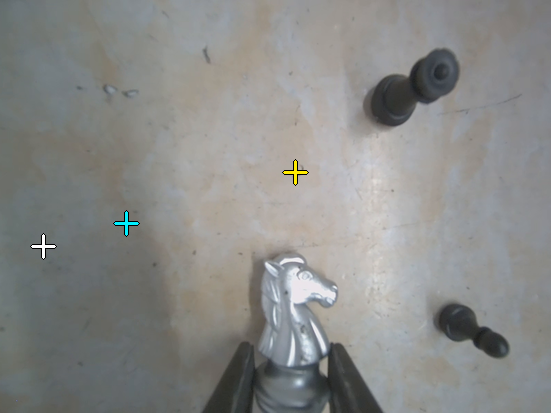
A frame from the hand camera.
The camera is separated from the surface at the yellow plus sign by nine centimetres.
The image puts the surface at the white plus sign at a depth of nine centimetres.
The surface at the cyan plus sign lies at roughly nine centimetres from the camera.
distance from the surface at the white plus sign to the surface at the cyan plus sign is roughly three centimetres
